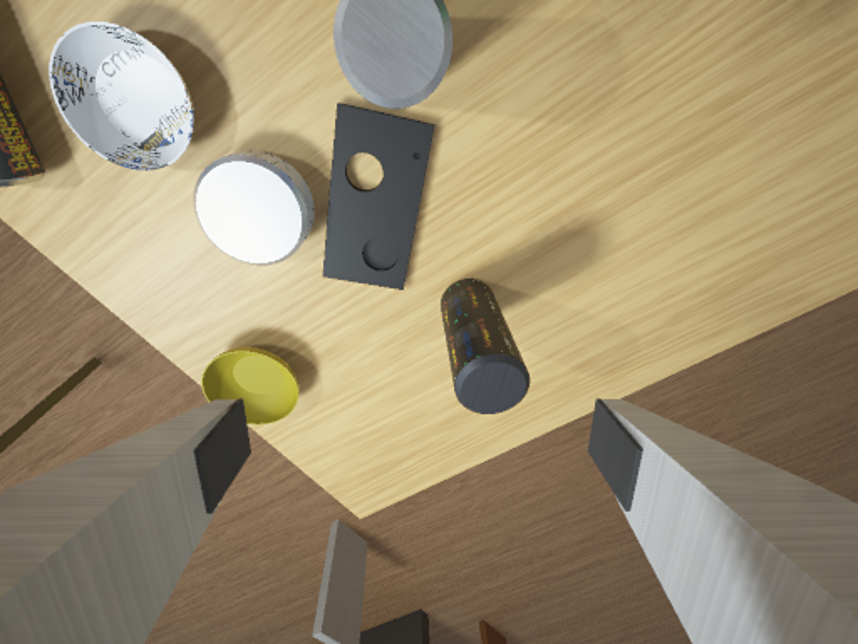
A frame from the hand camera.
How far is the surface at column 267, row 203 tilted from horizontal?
approx. 0 deg

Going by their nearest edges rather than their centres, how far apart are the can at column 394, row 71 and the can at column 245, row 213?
approx. 85 mm

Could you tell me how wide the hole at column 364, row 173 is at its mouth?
approx. 30 mm

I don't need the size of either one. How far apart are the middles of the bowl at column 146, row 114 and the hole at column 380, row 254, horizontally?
approx. 202 mm

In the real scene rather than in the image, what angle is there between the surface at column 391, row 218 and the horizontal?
approx. 0 deg

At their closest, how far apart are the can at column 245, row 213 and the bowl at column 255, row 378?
approx. 90 mm

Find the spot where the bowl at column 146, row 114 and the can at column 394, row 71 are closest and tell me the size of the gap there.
approx. 116 mm

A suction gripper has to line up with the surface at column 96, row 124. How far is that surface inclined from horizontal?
approx. 58 deg

